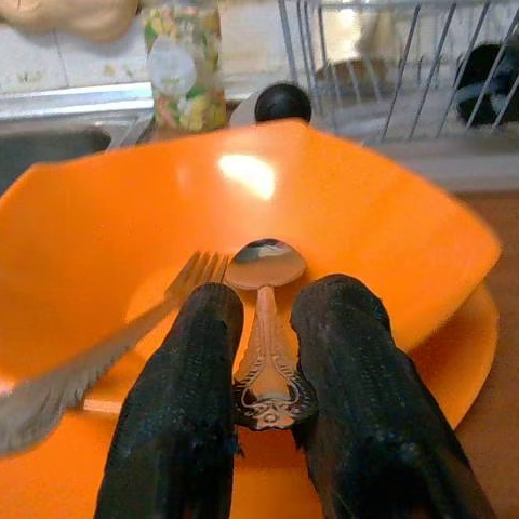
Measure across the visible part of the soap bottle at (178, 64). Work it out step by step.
Real size ≈ 7.7 cm
Edges: (149, 67), (219, 62)
Apparent size = √((219 − 149)² + (67 − 62)²) = 70 px
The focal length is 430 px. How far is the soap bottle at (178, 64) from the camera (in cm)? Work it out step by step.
Distance from the camera = focal length × real size ÷ apparent size = 430 × 7.7 ÷ 70 = 47.3 cm
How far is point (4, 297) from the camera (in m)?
0.160
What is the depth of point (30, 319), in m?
0.161
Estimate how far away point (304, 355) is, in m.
0.083
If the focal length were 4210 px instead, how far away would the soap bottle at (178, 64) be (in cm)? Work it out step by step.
Distance from the camera = focal length × real size ÷ apparent size = 4210 × 7.7 ÷ 70 = 463.1 cm
